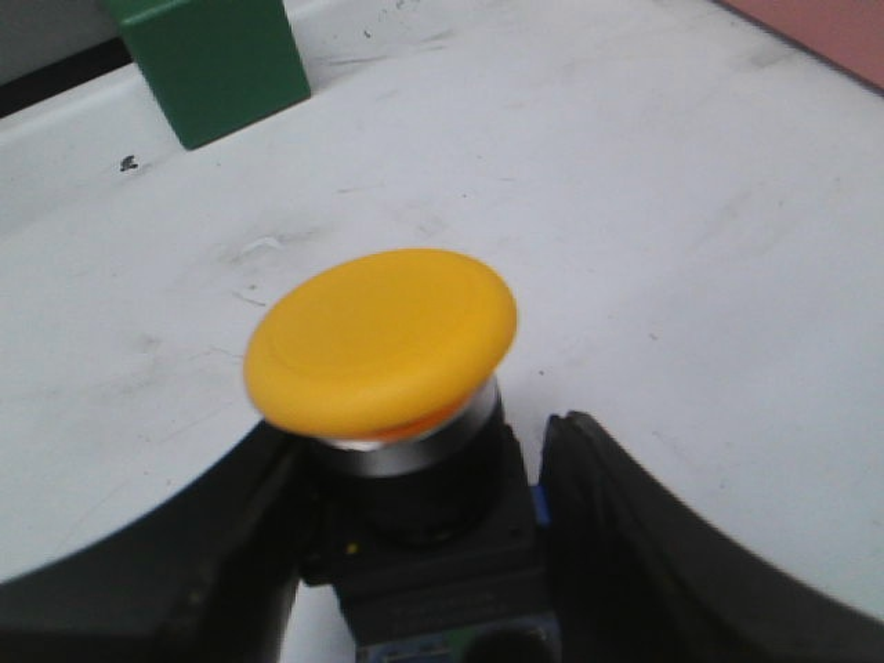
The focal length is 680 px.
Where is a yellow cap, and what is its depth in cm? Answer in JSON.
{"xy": [376, 348], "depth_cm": 9.7}
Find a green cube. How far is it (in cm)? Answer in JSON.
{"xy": [218, 61], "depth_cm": 21.9}
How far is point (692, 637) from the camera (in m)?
0.067
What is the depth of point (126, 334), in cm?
19.1
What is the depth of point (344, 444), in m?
0.098
